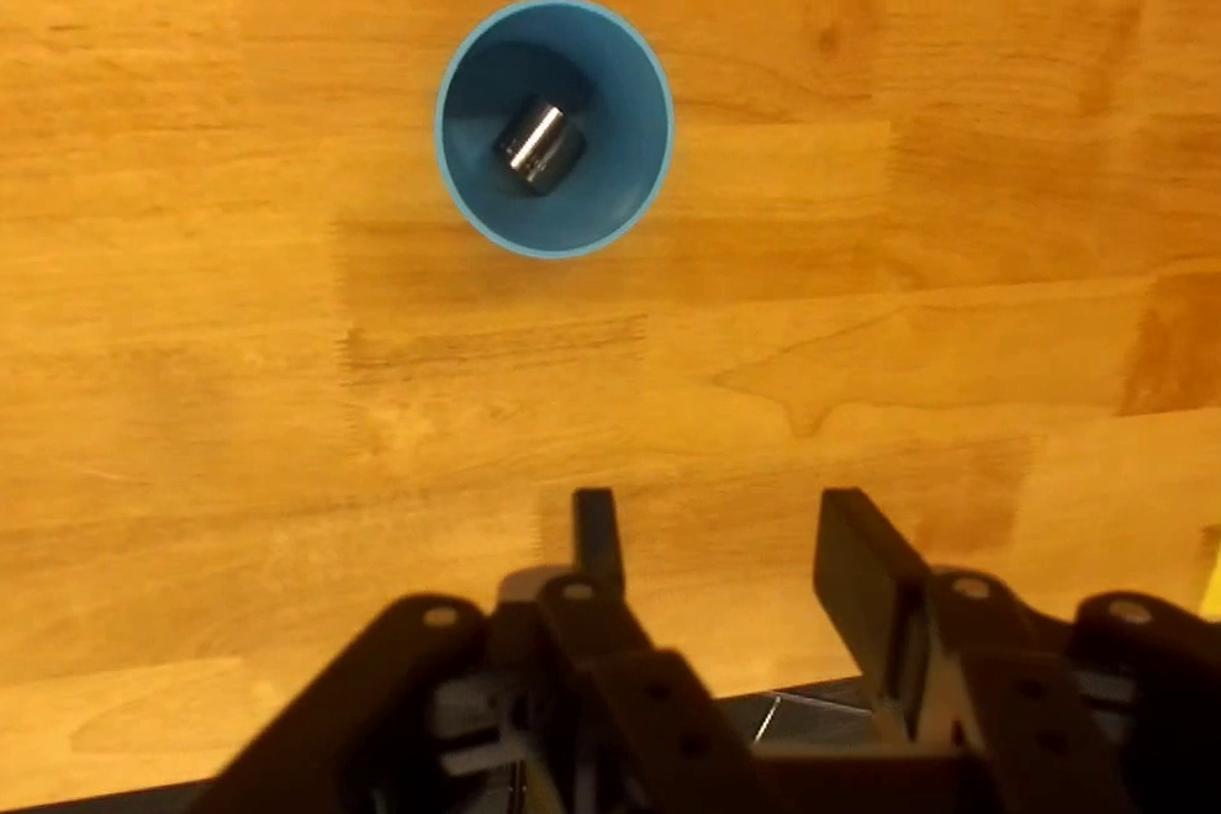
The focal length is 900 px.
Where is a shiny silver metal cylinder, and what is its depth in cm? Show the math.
Pixel: (542, 143)
Endpoints: (513, 175), (566, 118)
Span in pixels = sqrt((566 - 513)^2 + (175 - 118)^2) = 78 px
Physical span ≈ 3.0 cm
Depth = focal length * physical span / span in pixels = 900 * 3.0 / 78 = 34.6 cm
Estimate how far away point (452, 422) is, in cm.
40.4
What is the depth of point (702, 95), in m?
0.372
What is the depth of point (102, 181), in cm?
33.6
